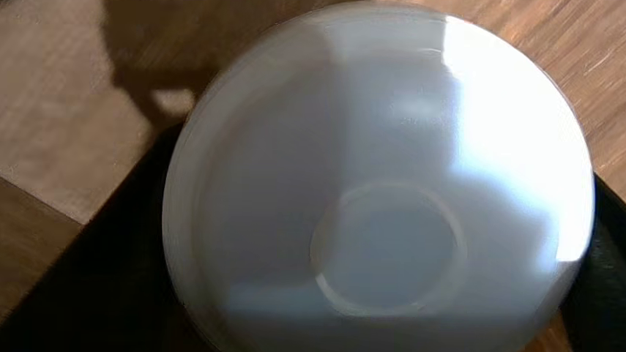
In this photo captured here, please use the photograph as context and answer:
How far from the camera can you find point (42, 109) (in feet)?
0.417

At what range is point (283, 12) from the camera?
4.88 inches

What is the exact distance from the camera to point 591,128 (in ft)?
0.490

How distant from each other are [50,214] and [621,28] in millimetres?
172

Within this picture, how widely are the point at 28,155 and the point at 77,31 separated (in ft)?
0.122

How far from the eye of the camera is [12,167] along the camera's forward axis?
131mm

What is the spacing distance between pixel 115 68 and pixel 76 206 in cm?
4.2

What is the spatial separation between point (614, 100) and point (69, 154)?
163 mm

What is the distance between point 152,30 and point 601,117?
137 mm

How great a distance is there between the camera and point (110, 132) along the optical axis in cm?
13.2

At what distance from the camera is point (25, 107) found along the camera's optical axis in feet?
0.414

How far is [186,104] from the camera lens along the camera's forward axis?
131mm

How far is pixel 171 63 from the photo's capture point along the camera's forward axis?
0.126 metres

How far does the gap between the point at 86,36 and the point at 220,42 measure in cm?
3.3

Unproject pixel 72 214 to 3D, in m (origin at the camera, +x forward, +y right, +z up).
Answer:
(0.139, -0.069, -0.011)

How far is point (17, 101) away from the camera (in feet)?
0.411

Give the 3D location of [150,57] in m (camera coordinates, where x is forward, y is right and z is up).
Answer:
(0.125, -0.043, 0.031)

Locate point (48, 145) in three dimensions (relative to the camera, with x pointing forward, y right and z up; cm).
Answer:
(13.1, -7.2, 0.8)
